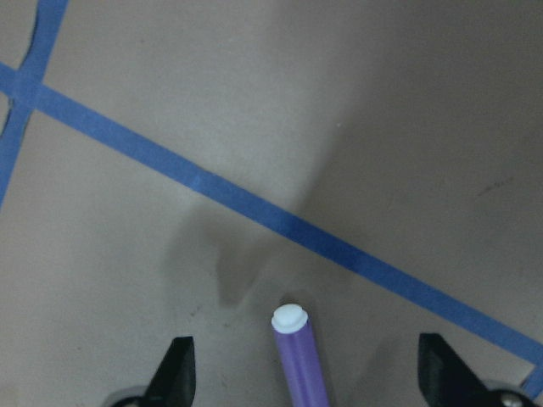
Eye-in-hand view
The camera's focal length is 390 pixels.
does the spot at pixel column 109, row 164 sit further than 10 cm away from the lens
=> Yes.
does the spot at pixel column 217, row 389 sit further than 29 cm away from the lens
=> No.
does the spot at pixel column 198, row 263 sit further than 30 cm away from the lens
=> No.
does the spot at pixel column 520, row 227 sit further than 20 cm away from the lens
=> No.
